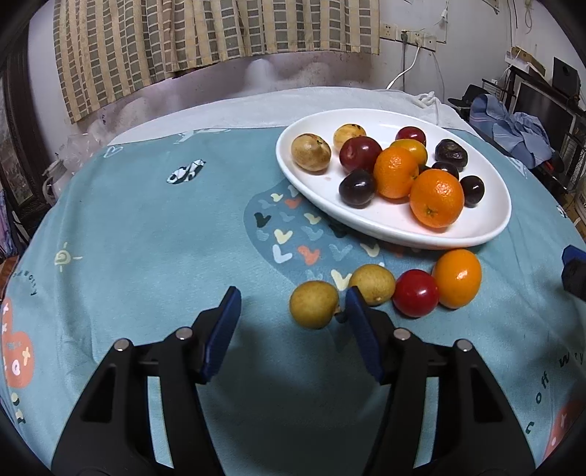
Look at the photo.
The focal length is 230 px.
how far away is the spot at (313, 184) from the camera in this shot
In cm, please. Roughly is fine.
20 centimetres
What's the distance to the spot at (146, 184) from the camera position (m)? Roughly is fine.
0.24 metres
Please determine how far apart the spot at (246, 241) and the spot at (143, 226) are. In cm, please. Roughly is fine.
12 centimetres
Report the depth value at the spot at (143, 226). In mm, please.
186 millimetres
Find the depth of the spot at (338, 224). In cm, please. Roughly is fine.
17 centimetres
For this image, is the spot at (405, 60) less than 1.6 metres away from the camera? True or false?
true
